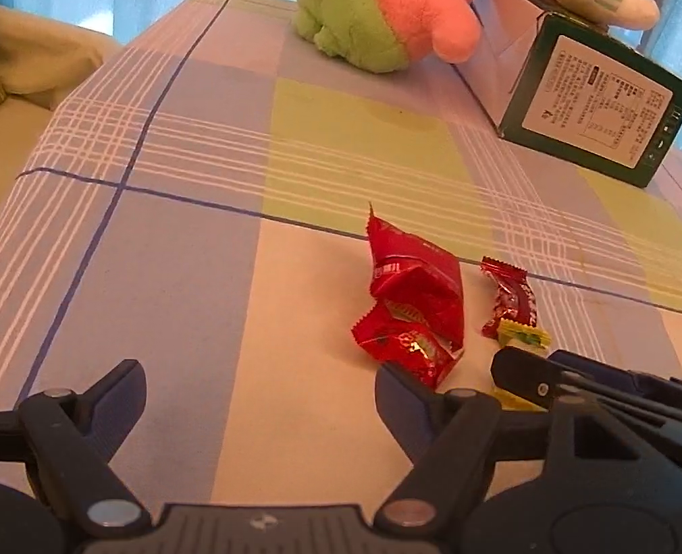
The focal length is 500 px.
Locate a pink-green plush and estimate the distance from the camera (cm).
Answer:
(384, 3), 39.2 cm

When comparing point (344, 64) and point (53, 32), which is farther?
point (53, 32)

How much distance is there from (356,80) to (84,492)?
418mm

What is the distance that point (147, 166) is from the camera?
0.867ft

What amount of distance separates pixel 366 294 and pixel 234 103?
18.0 cm

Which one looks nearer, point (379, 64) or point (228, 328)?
point (228, 328)

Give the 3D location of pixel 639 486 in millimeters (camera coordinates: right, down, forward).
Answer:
(48, 33, 64)

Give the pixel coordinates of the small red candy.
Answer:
(404, 350)

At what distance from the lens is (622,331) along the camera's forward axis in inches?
11.55

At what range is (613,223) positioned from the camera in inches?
15.31

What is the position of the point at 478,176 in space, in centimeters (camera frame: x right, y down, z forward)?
(10.4, -7.3, 36.3)

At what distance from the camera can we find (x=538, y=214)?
0.354 metres

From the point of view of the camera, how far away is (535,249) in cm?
32.2

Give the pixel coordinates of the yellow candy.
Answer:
[526,338]

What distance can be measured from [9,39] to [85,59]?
190mm

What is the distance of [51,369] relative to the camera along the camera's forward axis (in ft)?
0.556

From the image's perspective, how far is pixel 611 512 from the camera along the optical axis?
5.9 centimetres

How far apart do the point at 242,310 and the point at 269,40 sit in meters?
0.326

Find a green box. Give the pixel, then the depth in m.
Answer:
[593,111], 0.411 m

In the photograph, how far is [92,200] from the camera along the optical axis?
0.772ft
